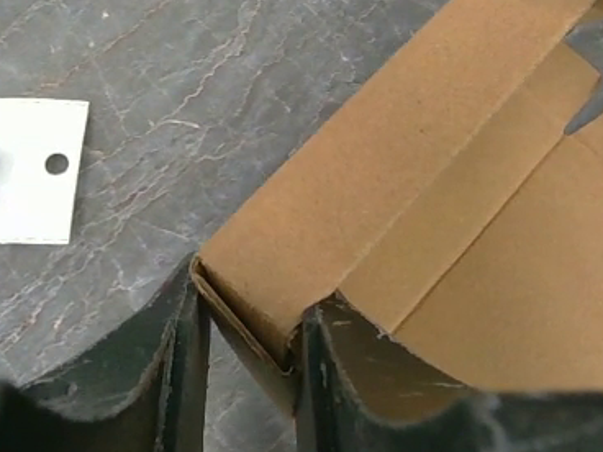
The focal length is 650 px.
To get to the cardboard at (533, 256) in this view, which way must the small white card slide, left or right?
right
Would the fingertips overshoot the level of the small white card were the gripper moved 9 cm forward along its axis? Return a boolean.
true
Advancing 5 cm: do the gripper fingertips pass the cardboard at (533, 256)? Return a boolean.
true
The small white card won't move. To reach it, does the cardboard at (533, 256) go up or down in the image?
up
